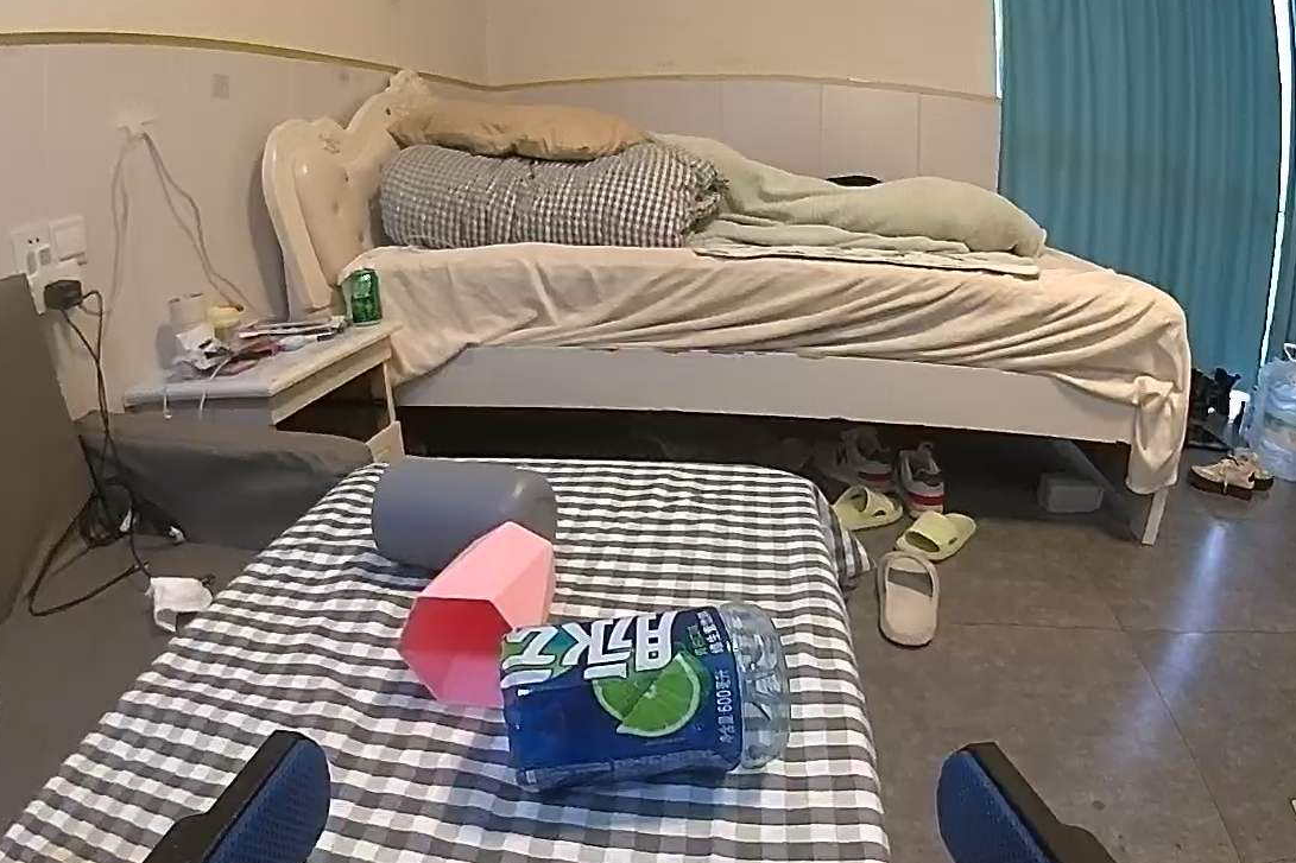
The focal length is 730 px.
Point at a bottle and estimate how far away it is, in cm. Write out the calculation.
Location: (653, 693)
Edge pixels: (505, 709), (787, 685)
Span in the image = √((787 - 505)² + (709 - 685)²) = 283 px
Actual span ≈ 10.9 cm
Depth = focal length × actual span / span in the image = 730 × 10.9 / 283 = 28.1 cm
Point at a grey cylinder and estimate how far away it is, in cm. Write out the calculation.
Location: (430, 506)
Edge pixels: (372, 510), (556, 524)
Span in the image = √((556 - 372)² + (524 - 510)²) = 185 px
Actual span ≈ 11.6 cm
Depth = focal length × actual span / span in the image = 730 × 11.6 / 185 = 45.8 cm
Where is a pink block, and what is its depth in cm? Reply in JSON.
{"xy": [495, 585], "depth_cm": 33.7}
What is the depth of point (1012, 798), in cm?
8.6
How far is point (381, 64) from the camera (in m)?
1.874
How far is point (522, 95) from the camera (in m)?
2.662
